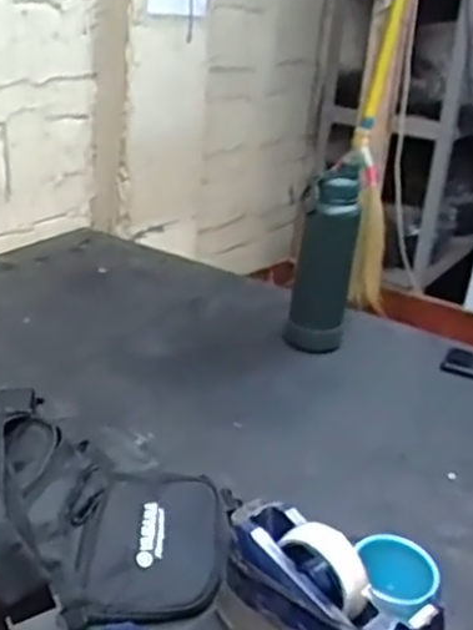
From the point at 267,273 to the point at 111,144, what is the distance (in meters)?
0.589

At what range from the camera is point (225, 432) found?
1.019m

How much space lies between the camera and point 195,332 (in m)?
1.270

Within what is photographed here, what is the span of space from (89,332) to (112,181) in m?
0.574

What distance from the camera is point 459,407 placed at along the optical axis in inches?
44.26

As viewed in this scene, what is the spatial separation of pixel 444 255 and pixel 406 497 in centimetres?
173.8

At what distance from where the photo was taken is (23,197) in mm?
1555

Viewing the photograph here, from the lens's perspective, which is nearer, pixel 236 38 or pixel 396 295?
pixel 236 38

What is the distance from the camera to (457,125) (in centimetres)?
218.2

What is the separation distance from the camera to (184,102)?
1.759 meters

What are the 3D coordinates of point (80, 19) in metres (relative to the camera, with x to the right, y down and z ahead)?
(-0.313, -0.591, 1.556)

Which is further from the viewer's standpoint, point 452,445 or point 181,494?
point 452,445

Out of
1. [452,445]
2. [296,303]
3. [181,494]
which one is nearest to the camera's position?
[181,494]

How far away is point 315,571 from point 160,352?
607 millimetres

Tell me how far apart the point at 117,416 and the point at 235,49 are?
1.259 meters

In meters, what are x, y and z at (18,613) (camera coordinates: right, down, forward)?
(-0.179, 0.245, 0.620)

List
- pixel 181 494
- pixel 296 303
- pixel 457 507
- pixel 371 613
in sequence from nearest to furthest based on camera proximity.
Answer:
pixel 371 613 < pixel 181 494 < pixel 457 507 < pixel 296 303

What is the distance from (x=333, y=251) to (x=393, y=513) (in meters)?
0.434

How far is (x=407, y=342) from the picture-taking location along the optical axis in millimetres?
1296

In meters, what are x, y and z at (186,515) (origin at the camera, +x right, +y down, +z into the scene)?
(-0.048, 0.195, 0.742)

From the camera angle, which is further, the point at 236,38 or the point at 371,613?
the point at 236,38

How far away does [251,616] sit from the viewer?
2.159 ft

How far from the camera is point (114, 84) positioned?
1610mm
